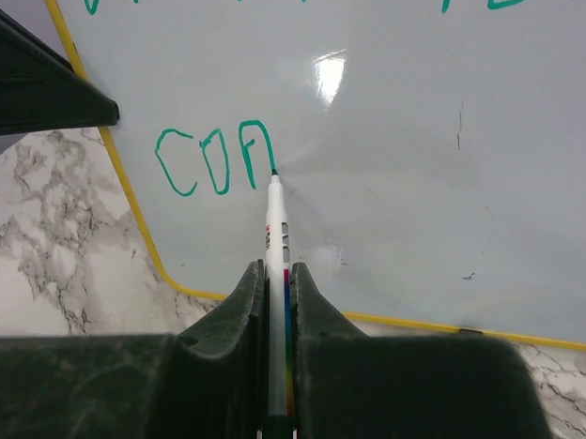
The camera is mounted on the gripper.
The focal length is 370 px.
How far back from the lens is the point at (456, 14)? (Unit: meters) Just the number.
0.140

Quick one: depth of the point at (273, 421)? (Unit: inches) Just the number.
3.5

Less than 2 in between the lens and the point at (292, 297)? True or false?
False

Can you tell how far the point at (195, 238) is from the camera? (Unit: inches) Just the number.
9.8

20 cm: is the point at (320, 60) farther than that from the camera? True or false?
False

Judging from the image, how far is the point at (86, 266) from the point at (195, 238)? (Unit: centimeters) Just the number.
16.8

